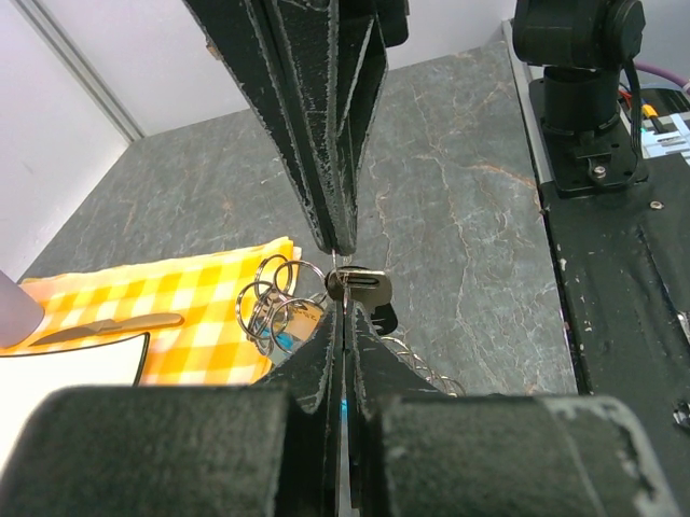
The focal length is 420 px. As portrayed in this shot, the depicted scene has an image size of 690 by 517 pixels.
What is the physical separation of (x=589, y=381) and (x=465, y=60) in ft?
1.605

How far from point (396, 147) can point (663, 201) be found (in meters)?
0.278

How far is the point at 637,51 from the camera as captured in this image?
33.5 centimetres

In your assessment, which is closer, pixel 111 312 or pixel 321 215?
pixel 321 215

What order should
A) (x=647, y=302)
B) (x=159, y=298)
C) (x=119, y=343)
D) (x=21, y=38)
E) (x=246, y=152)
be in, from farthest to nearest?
(x=21, y=38) → (x=246, y=152) → (x=159, y=298) → (x=119, y=343) → (x=647, y=302)

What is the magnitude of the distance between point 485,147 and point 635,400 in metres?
0.290

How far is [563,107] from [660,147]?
0.295ft

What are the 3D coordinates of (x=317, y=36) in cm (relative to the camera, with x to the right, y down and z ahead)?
(-0.9, -6.0, 11.2)

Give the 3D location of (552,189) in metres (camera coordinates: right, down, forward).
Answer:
(0.182, -0.064, 0.379)

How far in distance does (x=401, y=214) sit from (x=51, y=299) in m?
0.454

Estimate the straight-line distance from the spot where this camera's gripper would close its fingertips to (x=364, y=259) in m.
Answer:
0.253

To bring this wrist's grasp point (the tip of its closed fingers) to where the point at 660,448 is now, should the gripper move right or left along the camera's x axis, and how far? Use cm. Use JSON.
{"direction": "right", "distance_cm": 17.3}

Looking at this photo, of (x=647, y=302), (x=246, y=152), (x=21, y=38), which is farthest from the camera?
(x=21, y=38)

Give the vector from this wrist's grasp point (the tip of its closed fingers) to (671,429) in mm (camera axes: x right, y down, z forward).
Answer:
(180, 76, 83)

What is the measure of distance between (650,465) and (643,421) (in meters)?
0.267

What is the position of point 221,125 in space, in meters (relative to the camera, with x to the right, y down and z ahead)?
(-0.224, -0.232, 0.728)

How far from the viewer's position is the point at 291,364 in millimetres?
92

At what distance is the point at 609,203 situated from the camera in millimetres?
347

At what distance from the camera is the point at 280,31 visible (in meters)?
0.111

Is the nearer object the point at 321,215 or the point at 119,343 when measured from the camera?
the point at 321,215

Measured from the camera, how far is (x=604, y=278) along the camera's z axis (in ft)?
1.003

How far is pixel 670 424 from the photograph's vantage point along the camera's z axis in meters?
0.234

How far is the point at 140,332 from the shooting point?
43.4 cm

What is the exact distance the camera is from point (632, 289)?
0.293 meters

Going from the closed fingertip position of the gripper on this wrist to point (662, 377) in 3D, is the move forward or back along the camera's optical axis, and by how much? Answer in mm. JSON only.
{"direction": "forward", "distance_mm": 101}

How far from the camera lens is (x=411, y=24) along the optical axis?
2.108ft

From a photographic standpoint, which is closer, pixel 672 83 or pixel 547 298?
pixel 547 298
